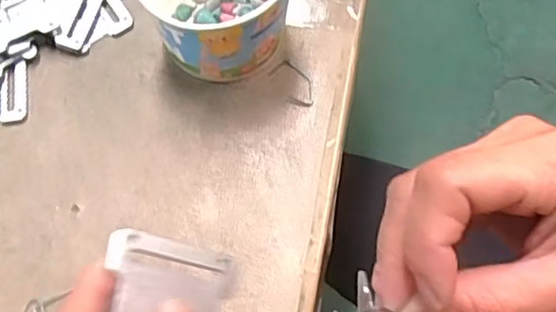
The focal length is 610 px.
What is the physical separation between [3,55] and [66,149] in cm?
7.6

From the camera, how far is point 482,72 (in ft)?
4.317

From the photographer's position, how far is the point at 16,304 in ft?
1.119

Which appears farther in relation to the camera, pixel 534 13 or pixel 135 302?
pixel 534 13

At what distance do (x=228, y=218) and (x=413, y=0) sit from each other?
1128 millimetres

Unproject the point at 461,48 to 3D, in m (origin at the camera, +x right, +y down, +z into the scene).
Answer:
(0.393, -0.231, 1.341)

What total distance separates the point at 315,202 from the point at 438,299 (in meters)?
0.179

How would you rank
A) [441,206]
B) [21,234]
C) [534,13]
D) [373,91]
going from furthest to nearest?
[534,13] > [373,91] > [21,234] > [441,206]

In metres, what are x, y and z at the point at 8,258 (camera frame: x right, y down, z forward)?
(-0.158, 0.060, 0.352)

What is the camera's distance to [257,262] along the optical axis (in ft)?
1.147

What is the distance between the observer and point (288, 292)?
1.126ft

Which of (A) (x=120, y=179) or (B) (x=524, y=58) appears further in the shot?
(B) (x=524, y=58)

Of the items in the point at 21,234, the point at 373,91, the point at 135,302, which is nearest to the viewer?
the point at 135,302

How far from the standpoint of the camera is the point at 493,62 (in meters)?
1.339

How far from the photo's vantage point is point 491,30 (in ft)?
4.511

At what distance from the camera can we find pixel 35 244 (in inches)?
13.97

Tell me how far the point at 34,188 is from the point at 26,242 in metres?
0.034

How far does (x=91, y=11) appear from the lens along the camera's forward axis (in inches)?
16.11

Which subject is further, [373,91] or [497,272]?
[373,91]

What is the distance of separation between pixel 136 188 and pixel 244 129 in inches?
2.97

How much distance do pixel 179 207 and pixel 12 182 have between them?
4.14 inches

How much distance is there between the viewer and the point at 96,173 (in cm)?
37.1

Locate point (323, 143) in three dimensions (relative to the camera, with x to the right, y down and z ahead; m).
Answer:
(0.028, -0.008, 0.379)
